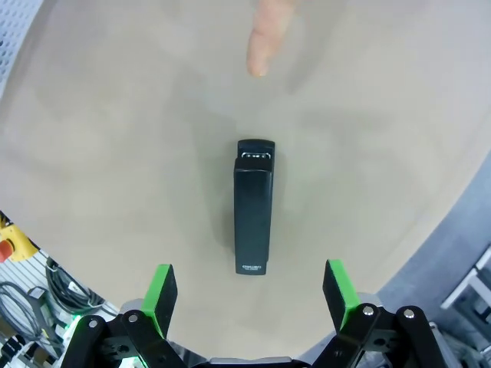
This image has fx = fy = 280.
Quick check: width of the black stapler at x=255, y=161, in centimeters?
2.7
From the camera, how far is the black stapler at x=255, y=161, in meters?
0.199
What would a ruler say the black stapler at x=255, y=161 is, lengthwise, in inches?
4.7
